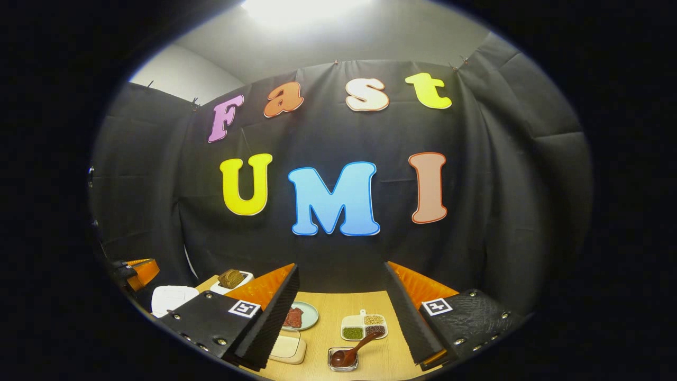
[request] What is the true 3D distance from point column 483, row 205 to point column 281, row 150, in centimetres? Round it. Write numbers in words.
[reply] eighty-eight centimetres
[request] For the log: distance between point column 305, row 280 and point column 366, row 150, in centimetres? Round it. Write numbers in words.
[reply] sixty-five centimetres
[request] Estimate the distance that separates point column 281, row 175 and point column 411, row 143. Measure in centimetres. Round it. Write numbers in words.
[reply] fifty-three centimetres
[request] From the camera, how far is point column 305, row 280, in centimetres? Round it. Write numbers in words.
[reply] sixty-three centimetres
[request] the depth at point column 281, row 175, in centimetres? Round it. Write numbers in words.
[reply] sixty-five centimetres
